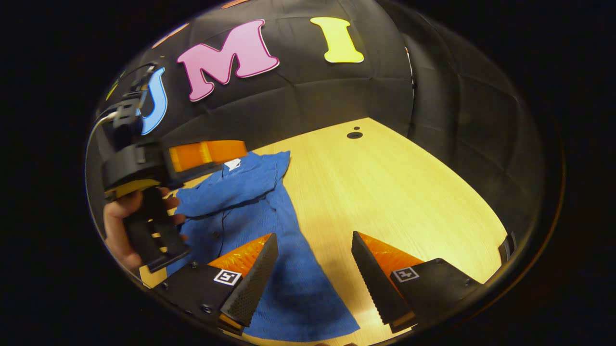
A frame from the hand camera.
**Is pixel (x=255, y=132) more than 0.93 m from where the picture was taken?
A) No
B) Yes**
A

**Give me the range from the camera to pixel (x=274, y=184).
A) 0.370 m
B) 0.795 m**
A

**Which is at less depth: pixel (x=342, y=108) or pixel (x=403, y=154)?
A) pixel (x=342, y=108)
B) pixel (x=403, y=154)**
B

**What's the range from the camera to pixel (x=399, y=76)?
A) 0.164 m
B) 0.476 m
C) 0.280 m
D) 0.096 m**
B

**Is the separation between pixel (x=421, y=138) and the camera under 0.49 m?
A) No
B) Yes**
A

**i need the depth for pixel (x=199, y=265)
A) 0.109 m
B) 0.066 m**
B

